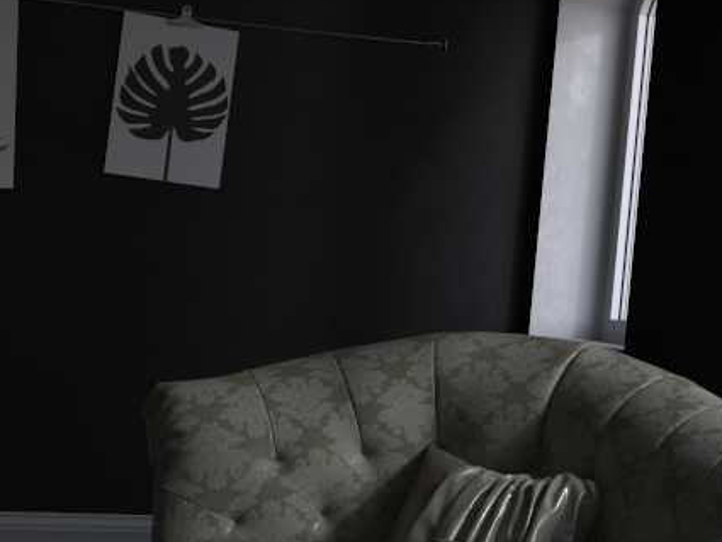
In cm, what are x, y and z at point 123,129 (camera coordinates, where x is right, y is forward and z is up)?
(-82, 544, 49)

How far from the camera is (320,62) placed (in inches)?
223

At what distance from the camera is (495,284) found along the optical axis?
19.3ft

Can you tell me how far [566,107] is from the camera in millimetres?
5845

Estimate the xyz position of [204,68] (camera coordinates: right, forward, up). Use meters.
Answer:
(-0.55, 5.52, 0.72)

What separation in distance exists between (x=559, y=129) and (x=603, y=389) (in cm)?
236

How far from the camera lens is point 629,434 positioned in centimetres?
348

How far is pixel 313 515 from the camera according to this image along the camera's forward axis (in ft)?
12.3

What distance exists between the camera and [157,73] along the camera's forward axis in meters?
5.47

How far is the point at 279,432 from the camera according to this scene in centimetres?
375

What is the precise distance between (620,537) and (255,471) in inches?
36.2

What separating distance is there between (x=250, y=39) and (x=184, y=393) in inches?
83.5

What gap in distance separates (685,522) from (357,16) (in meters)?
3.03

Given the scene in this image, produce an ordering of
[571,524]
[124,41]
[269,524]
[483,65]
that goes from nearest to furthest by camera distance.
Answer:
[571,524] < [269,524] < [124,41] < [483,65]

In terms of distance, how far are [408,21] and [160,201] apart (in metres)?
1.15

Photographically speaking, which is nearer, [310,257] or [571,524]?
[571,524]

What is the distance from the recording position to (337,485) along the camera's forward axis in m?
3.75

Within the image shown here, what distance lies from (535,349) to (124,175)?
2.13 m

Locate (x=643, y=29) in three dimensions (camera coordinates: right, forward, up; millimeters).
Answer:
(1096, 5827, 943)

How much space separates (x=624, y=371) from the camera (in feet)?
12.1

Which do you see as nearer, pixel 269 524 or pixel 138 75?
pixel 269 524

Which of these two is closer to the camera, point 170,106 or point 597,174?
point 170,106

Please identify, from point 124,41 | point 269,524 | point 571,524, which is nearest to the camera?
point 571,524
